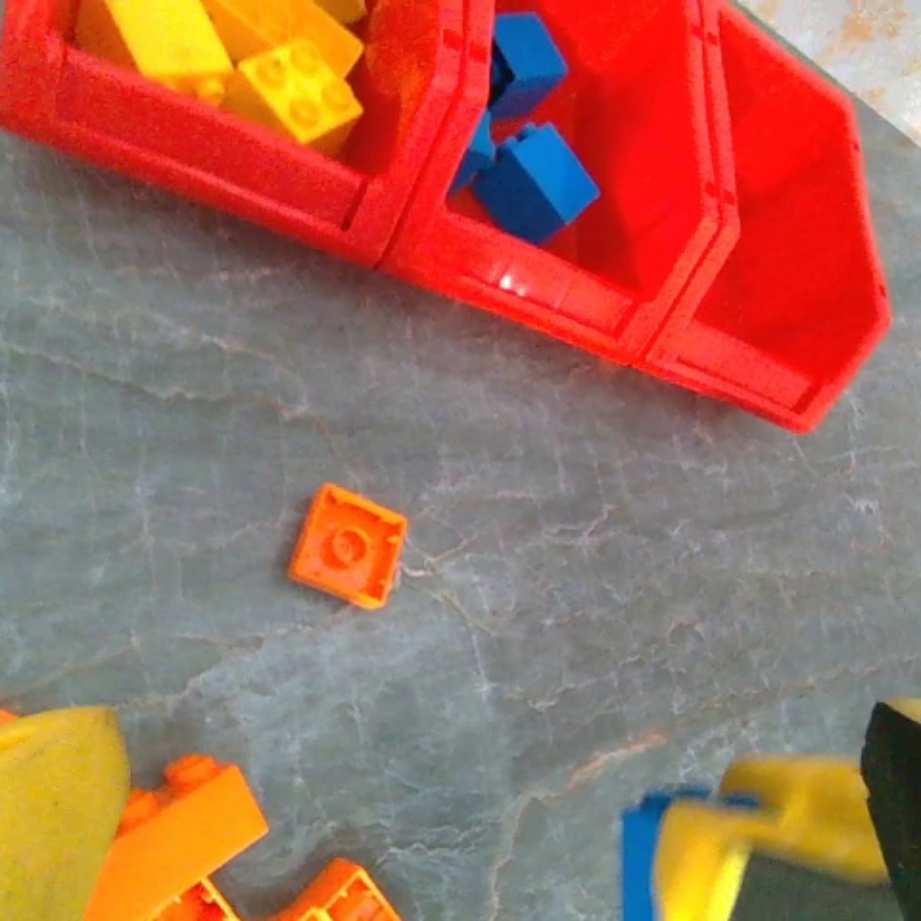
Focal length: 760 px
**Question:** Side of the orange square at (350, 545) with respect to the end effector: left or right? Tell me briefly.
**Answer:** Left, no doubt.

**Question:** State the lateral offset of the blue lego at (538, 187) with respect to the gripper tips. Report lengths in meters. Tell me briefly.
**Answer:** About 0.019 meters to the right, I think.

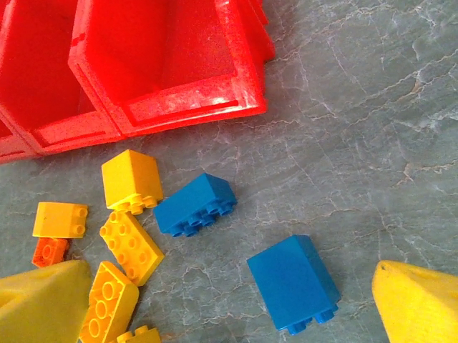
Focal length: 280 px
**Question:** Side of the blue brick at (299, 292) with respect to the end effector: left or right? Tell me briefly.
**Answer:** Right, no doubt.

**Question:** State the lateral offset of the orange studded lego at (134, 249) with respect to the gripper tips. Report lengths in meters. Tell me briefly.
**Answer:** About 0.079 meters to the left, I think.

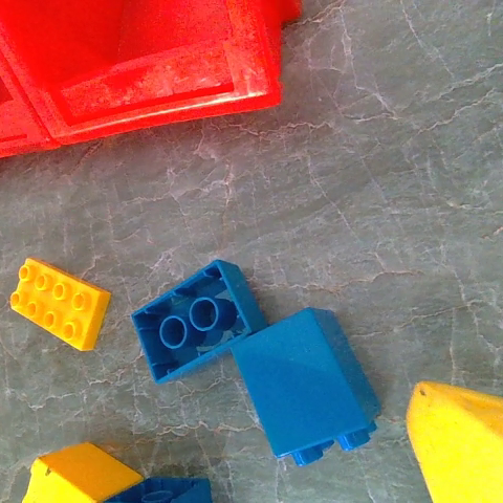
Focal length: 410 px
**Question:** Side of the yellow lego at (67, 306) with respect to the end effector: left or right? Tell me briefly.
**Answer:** Left, no doubt.

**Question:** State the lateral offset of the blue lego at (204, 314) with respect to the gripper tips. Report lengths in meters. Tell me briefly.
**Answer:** About 0.001 meters to the right, I think.

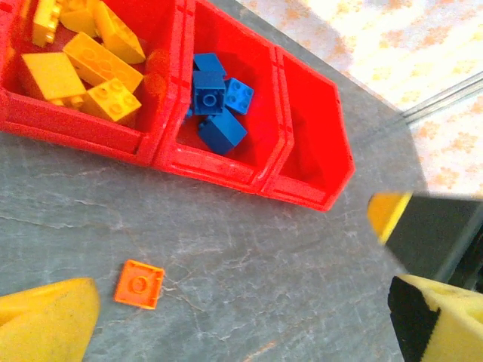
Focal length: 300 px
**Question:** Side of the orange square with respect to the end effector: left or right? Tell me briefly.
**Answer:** Left, no doubt.

